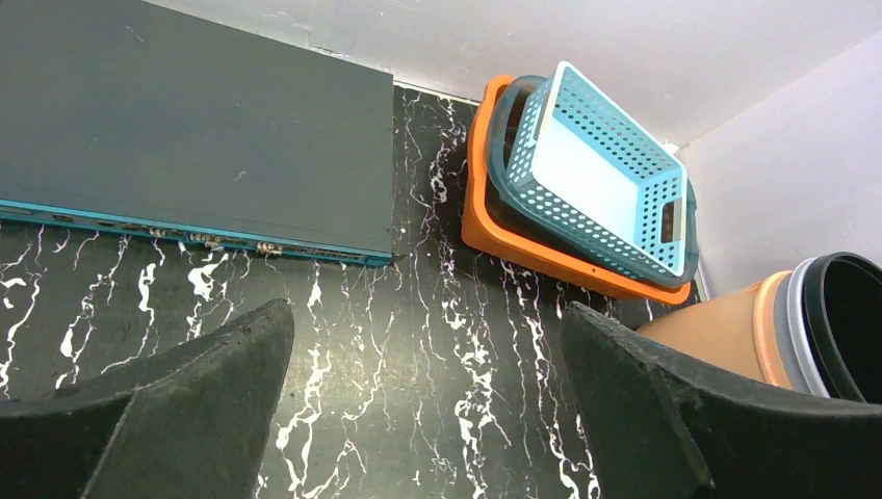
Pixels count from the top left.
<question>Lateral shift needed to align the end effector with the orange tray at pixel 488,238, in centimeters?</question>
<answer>Probably 7 centimeters to the right.</answer>
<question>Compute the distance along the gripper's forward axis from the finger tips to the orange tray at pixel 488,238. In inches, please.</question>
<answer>12 inches.</answer>
